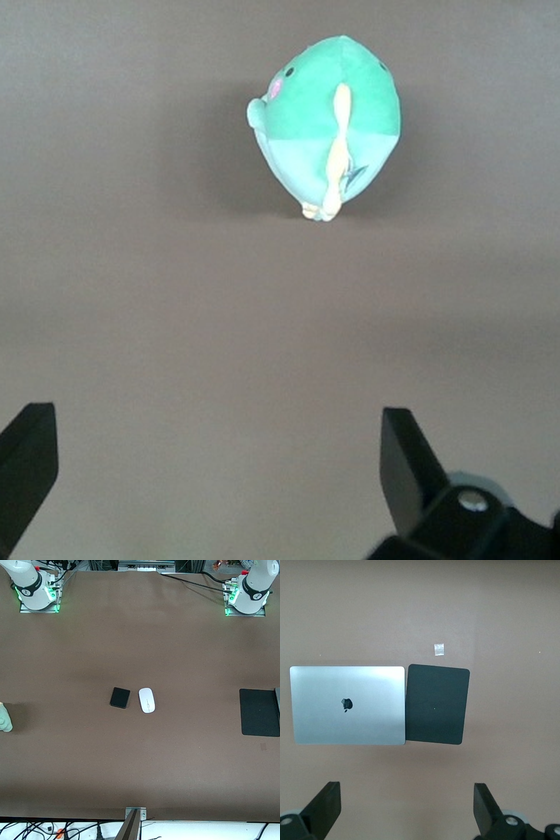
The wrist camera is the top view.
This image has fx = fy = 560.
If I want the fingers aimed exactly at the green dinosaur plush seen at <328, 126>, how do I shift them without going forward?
Right by 6.0 cm, up by 9.8 cm
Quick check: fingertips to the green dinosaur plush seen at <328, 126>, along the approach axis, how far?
About 23.5 cm
